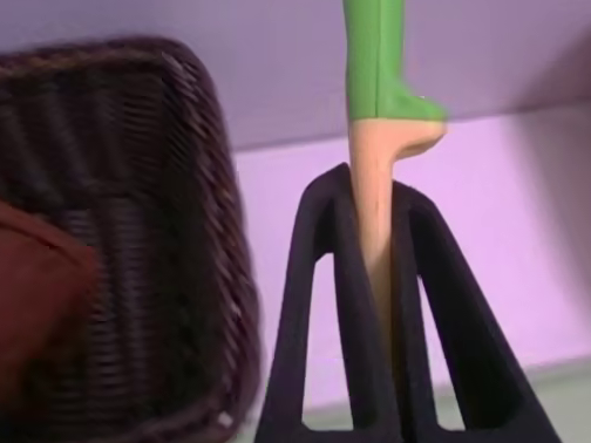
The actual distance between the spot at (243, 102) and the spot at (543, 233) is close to 18.5cm.
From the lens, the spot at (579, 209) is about 43.6cm away.
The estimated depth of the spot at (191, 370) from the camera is 36.7cm.
